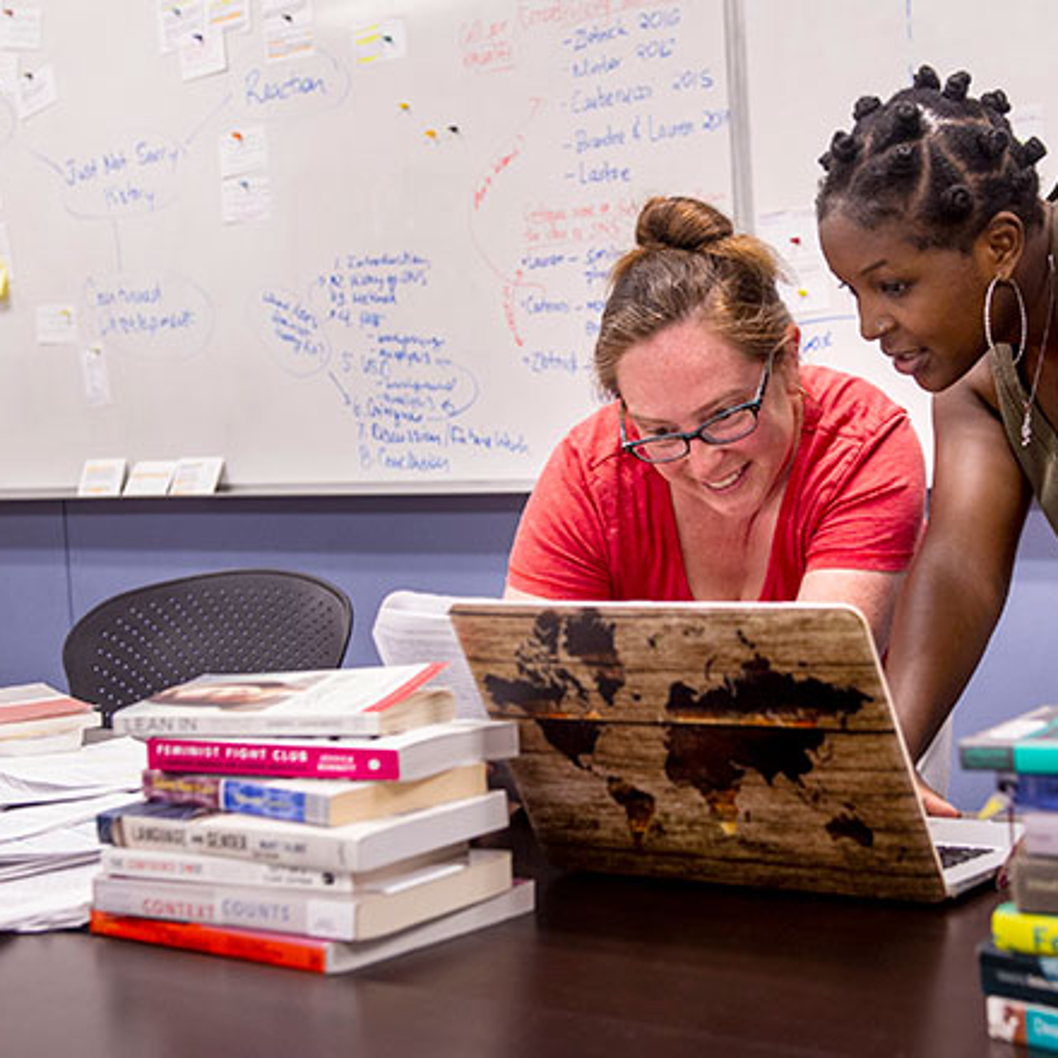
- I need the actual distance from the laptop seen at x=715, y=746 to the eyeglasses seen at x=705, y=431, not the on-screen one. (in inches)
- roughly 19.4 inches
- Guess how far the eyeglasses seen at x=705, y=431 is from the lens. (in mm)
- Approximately 1932 millimeters.
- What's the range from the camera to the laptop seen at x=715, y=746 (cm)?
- The depth is 148.5 centimeters.
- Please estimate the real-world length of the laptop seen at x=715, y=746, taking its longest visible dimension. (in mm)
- It measures roughly 356 millimeters.
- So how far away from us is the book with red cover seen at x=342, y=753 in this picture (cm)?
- Close to 145.8 centimeters.
